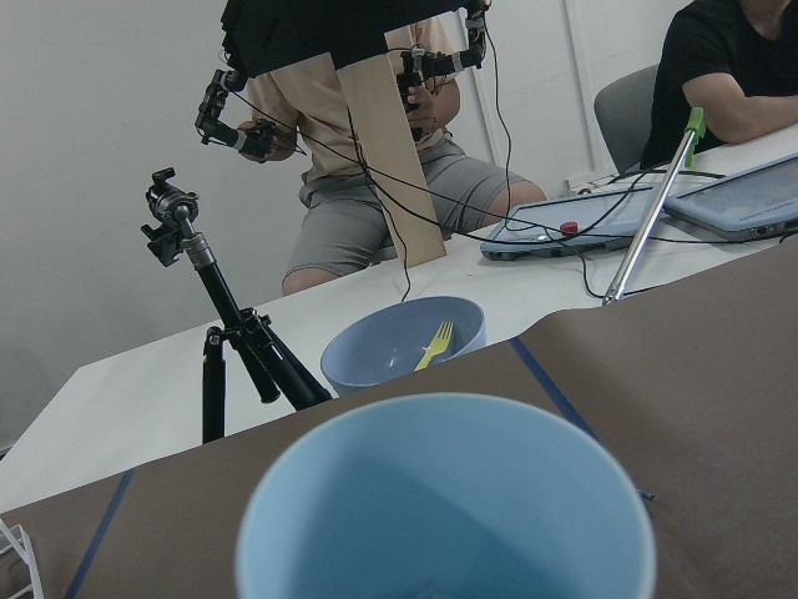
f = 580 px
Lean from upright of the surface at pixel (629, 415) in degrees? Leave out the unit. 90
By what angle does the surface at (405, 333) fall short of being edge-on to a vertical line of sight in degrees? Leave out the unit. 36
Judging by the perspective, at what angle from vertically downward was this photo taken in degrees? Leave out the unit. 68
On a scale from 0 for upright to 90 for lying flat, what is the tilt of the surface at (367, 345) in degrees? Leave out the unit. 32
